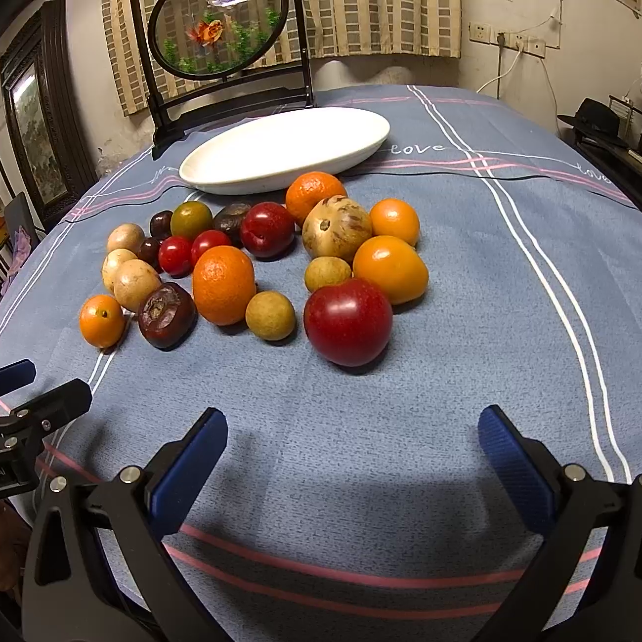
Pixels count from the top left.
How wide does the hand have to open to take the red apple seen at column 348, row 321?
A. 2.0 cm B. 4.0 cm
B. 4.0 cm
What's the distance from my viewpoint to the red apple seen at column 348, row 321?
A. 24.4 cm B. 12.7 cm
B. 12.7 cm
Compute the depth of the orange-yellow fruit seen at column 390, row 268 in camera coordinates.
A. 15.1 cm B. 30.7 cm
A. 15.1 cm
